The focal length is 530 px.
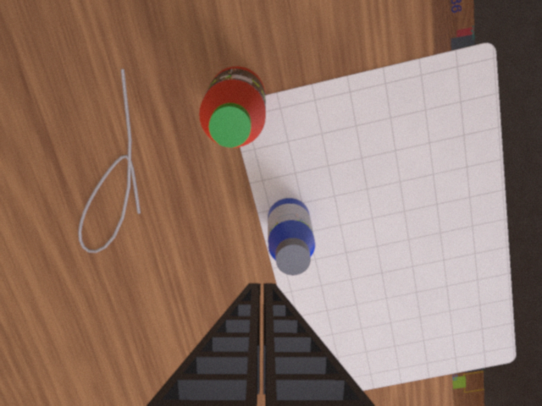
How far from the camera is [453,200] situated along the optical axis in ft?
1.729

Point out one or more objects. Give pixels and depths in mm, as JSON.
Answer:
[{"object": "bottle", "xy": [234, 107], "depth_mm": 371}]

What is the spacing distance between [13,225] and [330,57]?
35.5 centimetres

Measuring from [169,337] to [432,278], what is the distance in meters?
0.295

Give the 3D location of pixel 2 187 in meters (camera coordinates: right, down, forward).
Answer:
(-0.264, -0.015, 0.517)

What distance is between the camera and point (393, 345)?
23.47 inches

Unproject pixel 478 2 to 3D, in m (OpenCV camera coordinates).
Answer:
(0.494, -0.478, 1.258)

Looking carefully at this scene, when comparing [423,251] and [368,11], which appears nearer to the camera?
[368,11]

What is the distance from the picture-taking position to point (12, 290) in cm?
56.3

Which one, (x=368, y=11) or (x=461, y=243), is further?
(x=461, y=243)

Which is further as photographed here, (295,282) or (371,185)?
(295,282)

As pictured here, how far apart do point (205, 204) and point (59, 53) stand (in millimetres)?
191

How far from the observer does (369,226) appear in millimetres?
537

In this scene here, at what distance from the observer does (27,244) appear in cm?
54.2

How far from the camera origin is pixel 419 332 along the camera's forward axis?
59.0 centimetres

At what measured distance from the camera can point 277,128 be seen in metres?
0.496

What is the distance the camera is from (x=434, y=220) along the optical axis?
0.536m

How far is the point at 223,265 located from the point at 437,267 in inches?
8.87
